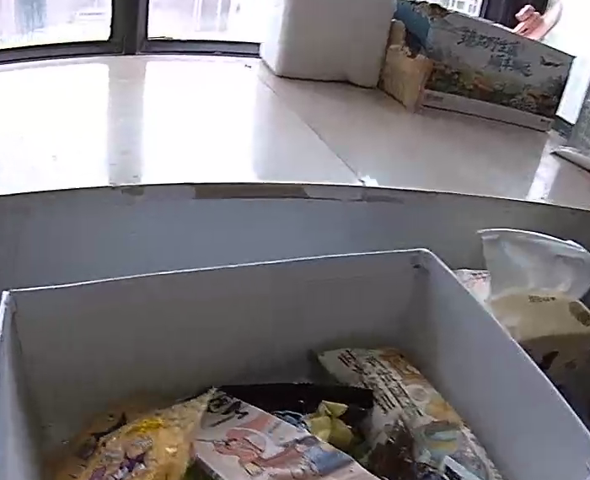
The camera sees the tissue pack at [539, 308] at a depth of 41.1 centimeters.
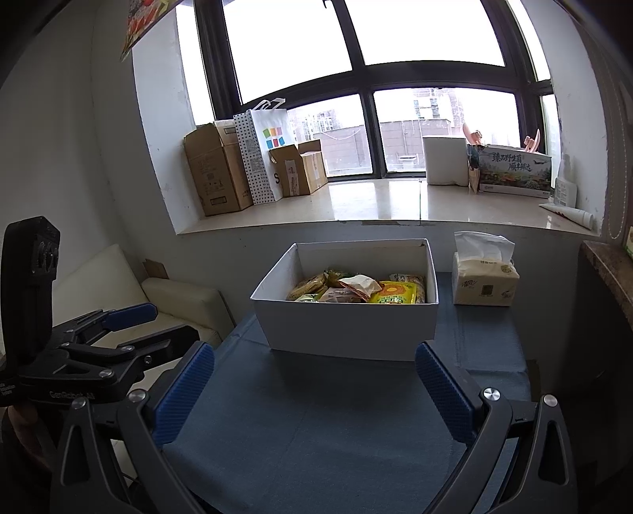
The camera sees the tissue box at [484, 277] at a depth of 36.9 centimeters.
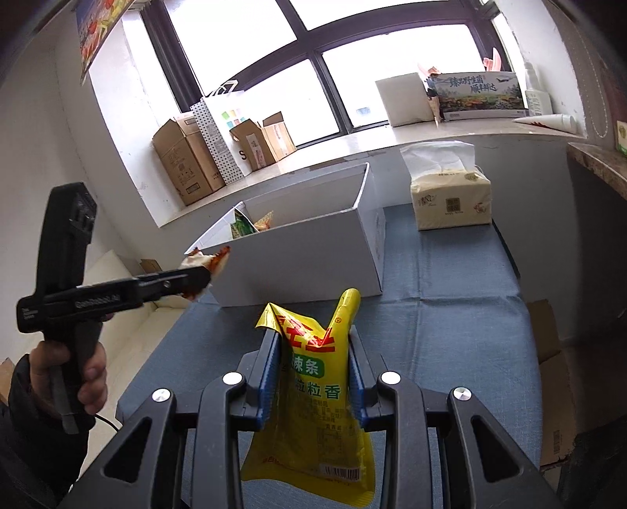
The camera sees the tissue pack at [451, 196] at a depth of 30.8 centimeters.
